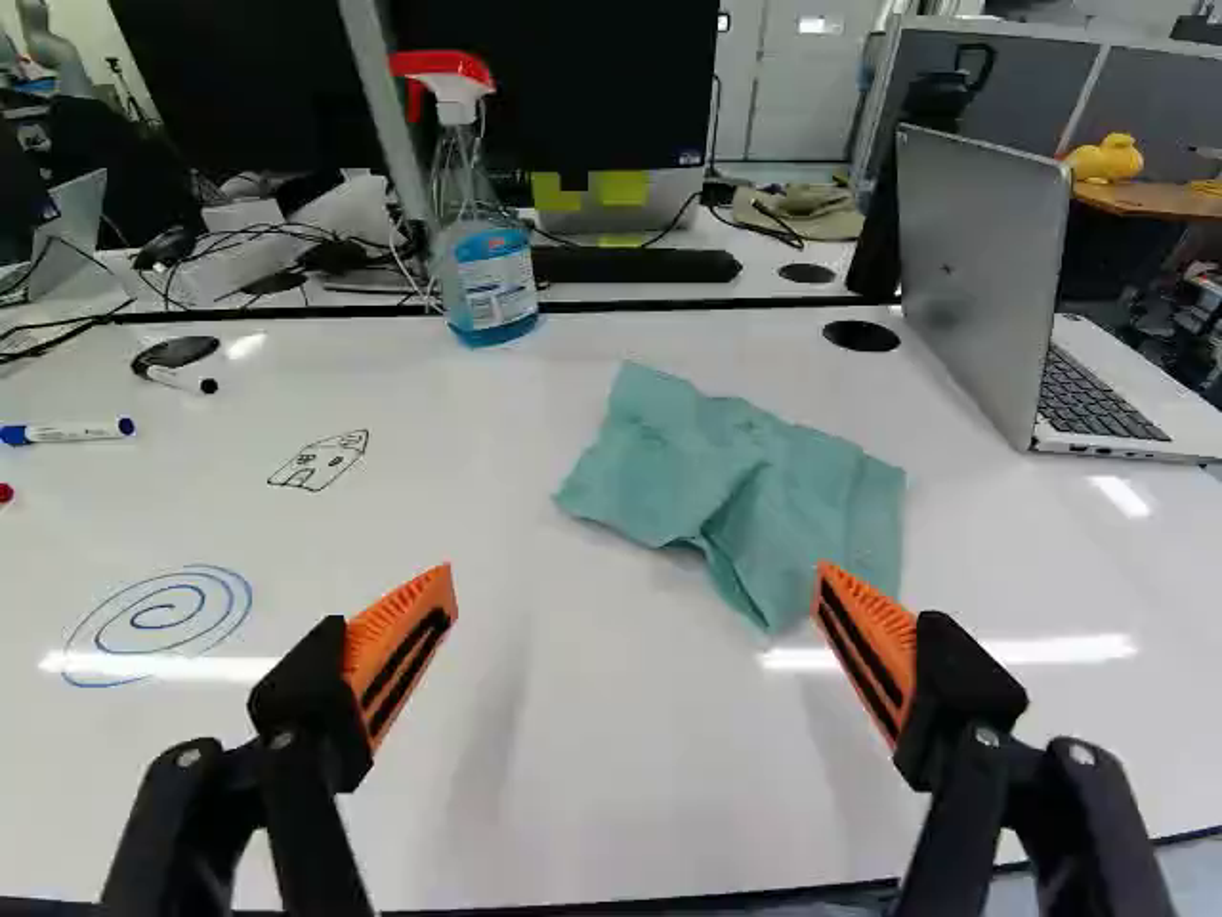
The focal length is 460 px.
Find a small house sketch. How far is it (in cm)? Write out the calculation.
Location: (321, 459)
Opposite edges: (288, 488), (361, 430)
Apparent size = sqrt((361 - 288)^2 + (488 - 430)^2) = 93 px
Actual size: about 7.7 cm
Depth = focal length * actual size / apparent size = 460 * 7.7 / 93 = 38.1 cm
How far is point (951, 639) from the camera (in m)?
0.123
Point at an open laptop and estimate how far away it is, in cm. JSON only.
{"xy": [980, 277], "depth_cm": 38.5}
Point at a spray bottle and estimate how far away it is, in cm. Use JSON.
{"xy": [489, 285], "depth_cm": 50.6}
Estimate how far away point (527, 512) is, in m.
0.336
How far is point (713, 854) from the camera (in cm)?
18.5
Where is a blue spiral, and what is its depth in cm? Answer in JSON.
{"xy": [157, 623], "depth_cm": 26.5}
